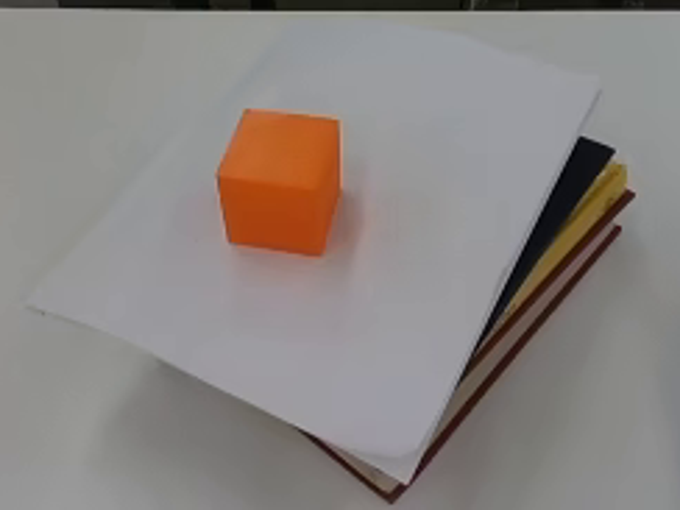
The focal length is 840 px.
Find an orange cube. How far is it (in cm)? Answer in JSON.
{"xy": [280, 179], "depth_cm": 39.5}
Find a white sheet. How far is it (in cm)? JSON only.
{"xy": [399, 260], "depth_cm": 41.9}
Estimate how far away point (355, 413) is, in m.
0.364
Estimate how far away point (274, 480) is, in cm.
45.2
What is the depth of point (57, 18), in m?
0.783
